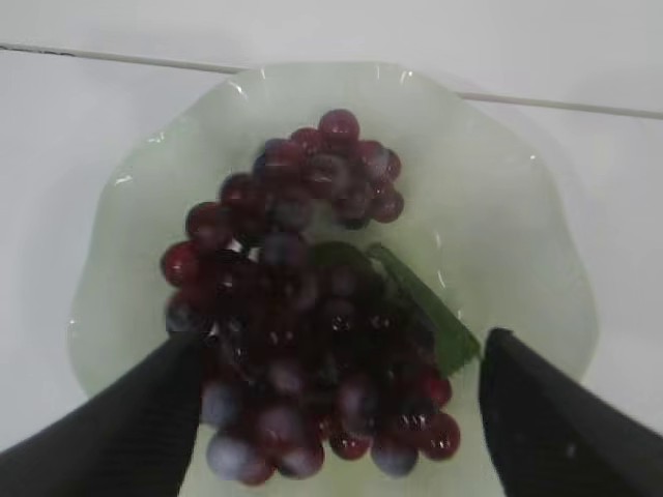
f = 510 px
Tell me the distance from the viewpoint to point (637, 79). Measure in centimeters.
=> The camera is 31.3 cm from point (637, 79).
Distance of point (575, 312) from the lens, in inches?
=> Somewhere near 10.9 in.
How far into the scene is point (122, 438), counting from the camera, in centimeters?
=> Looks like 7.9 cm.
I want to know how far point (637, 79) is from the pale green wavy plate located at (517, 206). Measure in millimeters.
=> Estimated: 119 mm.
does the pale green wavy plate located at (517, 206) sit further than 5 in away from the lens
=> yes
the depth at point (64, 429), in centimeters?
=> 7.8 cm from the camera.
